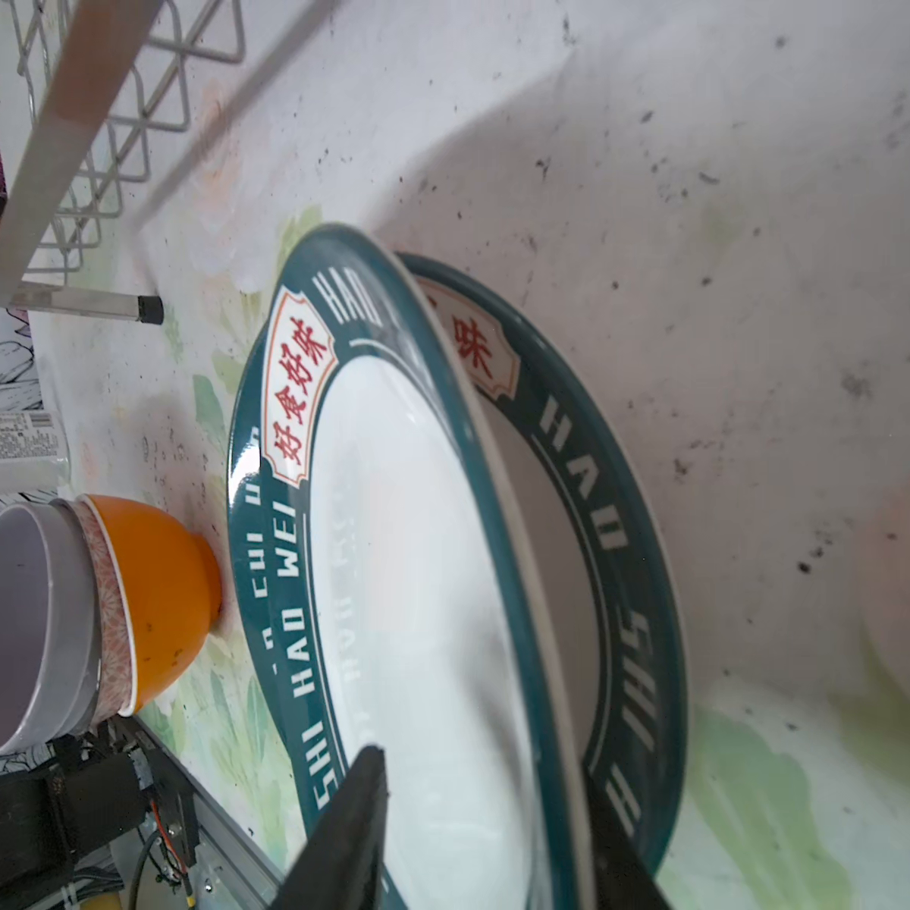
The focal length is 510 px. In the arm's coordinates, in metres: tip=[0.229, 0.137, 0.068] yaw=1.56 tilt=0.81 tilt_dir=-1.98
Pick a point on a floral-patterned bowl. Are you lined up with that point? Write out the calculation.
Floral-patterned bowl: at (107, 597)
Where the gripper would land if lowered vertically: (582, 675)
Error right in the image ≈ -0.224 m
Error up in the image ≈ -0.027 m (measured parallel to the ground, though from here the point appears above the landing spot)
Image right, in the arm's axes = (cos(yaw), sin(yaw)) = (cos(1.56), sin(1.56)) = (0.011, 1.000)
Image up, in the arm's axes = (-sin(yaw), cos(yaw)) = (-1.000, 0.011)
Move = error right × image right + error up × image up = -0.224 × (0.011, 1.000) + (-0.027) × (-1.000, 0.011) = (0.025, -0.224) m
New position = tip + move = (0.229, 0.137) + (0.025, -0.224) = (0.254, -0.087) m
Distance to move = √(0.025² + (-0.224)²) = 0.225 m
Lined up (within 0.02 m)? 0.225 ≥ 0.02, so no
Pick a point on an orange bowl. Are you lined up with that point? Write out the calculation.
Orange bowl: at (158, 591)
Where the gripper would land if lowered vertically: (582, 675)
Error right in the image ≈ -0.228 m
Error up in the image ≈ -0.032 m (measured parallel to the ground, though from here the point appears above the landing spot)
Image right, in the arm's axes = (cos(yaw), sin(yaw)) = (cos(1.56), sin(1.56)) = (0.011, 1.000)
Image up, in the arm's axes = (-sin(yaw), cos(yaw)) = (-1.000, 0.011)
Move = error right × image right + error up × image up = -0.228 × (0.011, 1.000) + (-0.032) × (-1.000, 0.011) = (0.029, -0.228) m
New position = tip + move = (0.229, 0.137) + (0.029, -0.228) = (0.258, -0.091) m
Distance to move = √(0.029² + (-0.228)²) = 0.230 m
Lined up (within 0.02 m)? 0.230 ≥ 0.02, so no
